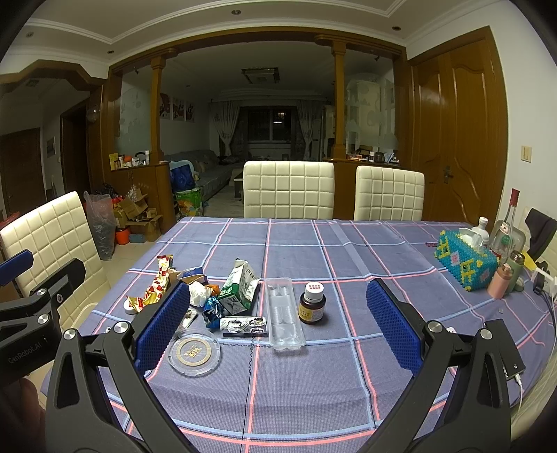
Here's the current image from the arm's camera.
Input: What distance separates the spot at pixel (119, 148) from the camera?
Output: 7.2 ft
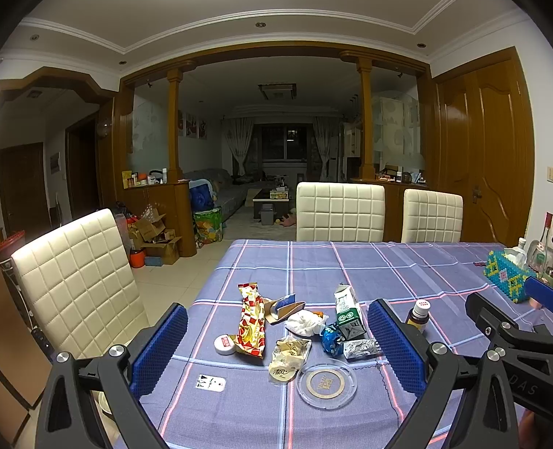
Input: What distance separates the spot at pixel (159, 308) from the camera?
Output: 5.1 ft
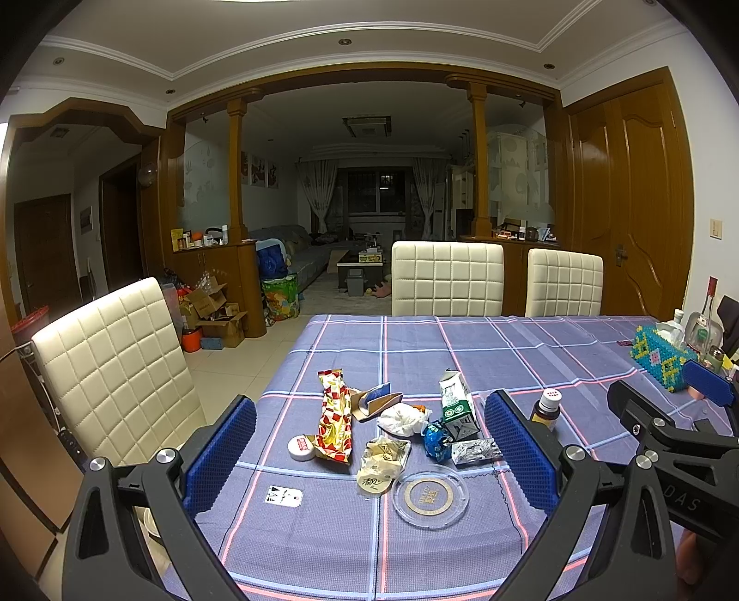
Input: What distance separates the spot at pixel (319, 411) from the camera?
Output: 1.4 ft
